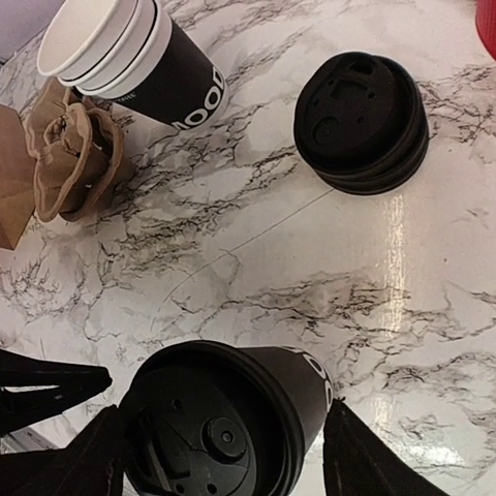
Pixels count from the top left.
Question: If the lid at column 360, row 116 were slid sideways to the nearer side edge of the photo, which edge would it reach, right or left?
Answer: Right.

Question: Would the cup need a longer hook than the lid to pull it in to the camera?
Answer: No.

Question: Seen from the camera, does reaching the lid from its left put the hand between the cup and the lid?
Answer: Yes.

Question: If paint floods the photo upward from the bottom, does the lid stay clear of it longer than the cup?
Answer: Yes.

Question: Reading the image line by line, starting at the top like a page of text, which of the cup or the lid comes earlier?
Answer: The lid.

